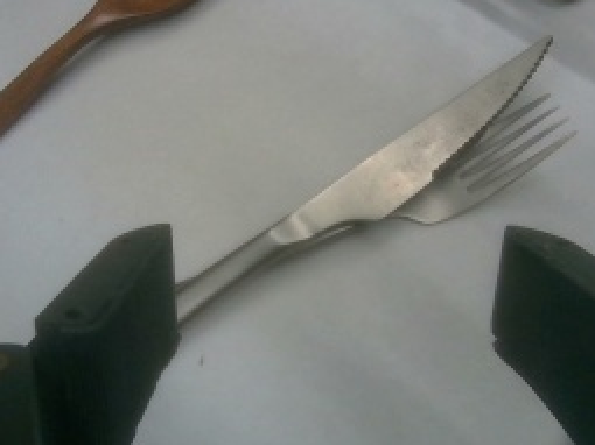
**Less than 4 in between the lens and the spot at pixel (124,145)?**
No.

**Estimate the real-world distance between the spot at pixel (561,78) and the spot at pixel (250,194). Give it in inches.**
5.2 in.

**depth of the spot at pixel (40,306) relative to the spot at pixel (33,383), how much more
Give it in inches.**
5.0 in.

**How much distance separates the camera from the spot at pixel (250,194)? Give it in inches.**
7.8 in.

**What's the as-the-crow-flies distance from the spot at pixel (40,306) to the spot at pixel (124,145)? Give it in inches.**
2.8 in.

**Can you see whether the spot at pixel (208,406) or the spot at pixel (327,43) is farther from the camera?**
The spot at pixel (327,43).

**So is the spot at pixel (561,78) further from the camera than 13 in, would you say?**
No.

